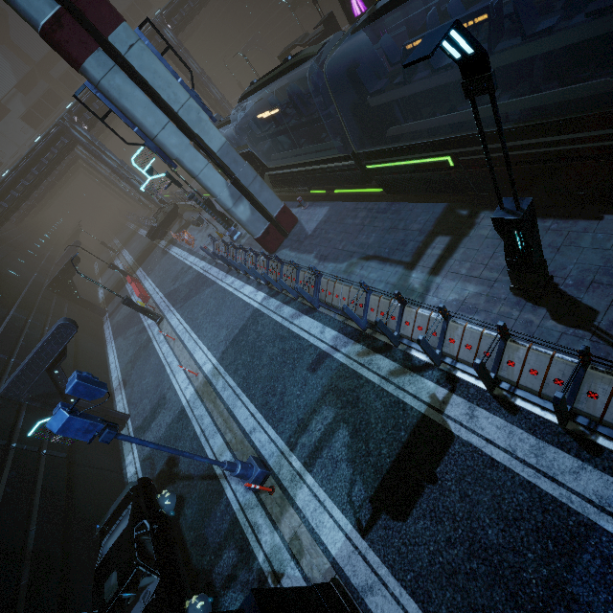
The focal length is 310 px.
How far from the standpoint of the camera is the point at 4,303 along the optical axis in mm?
19328

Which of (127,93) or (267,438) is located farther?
(127,93)

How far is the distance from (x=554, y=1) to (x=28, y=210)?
53981 millimetres

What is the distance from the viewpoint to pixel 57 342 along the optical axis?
40.5ft

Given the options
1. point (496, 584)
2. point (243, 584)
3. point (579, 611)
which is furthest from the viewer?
point (243, 584)

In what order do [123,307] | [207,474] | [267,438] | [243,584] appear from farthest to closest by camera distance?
1. [123,307]
2. [207,474]
3. [267,438]
4. [243,584]

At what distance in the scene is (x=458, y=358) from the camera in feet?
22.0

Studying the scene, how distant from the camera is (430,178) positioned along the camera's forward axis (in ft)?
31.8

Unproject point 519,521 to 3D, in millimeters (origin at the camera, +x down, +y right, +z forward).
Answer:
(3511, 3479, 5004)

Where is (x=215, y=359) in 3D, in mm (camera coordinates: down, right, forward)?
(2282, -3926, 13156)

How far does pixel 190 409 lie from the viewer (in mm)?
12289

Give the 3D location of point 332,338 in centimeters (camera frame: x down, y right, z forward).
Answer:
(101, 83, 967)

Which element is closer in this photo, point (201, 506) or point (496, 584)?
point (496, 584)

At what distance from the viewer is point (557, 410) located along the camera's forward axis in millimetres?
4758

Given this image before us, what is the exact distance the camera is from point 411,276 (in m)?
9.10

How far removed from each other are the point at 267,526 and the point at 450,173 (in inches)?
426

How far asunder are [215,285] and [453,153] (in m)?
13.1

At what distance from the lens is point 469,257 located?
27.0ft

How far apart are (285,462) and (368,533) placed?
2772 mm

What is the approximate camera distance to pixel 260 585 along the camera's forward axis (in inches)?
274

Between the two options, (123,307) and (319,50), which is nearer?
(319,50)

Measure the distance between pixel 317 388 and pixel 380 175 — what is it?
771 centimetres

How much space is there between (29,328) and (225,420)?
15.6m
